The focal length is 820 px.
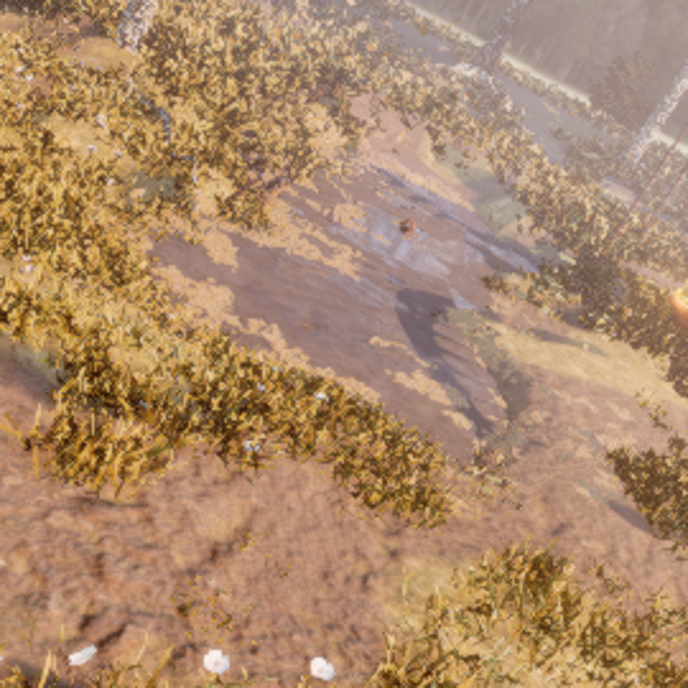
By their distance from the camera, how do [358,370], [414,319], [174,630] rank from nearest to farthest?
[174,630] < [358,370] < [414,319]

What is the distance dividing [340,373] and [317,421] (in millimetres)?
3440

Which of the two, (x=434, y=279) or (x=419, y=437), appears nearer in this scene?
(x=419, y=437)

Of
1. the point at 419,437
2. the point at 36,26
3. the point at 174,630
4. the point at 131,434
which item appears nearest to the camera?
the point at 174,630

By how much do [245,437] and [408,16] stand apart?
71621 millimetres

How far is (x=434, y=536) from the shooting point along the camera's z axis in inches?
398

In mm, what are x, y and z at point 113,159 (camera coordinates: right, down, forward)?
(-4679, -3612, 17099)

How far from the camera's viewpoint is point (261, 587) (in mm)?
7592

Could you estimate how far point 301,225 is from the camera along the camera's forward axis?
837 inches

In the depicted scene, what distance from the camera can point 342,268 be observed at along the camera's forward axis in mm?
19719

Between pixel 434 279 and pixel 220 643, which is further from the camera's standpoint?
pixel 434 279

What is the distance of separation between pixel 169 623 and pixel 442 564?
151 inches

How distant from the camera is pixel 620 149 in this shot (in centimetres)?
6247

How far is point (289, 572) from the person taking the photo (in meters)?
8.10

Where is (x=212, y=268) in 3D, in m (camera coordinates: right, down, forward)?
(-2.50, -1.32, 15.72)

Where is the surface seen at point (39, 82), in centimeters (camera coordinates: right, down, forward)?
(-668, -556, 1871)

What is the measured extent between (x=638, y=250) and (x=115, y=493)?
33.8 metres

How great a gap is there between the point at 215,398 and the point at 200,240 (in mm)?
7019

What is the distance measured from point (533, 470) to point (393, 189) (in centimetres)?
1998

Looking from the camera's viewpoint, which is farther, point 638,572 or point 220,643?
point 638,572

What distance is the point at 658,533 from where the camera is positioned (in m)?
13.1

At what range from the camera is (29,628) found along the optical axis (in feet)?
19.4

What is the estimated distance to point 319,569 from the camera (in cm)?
845
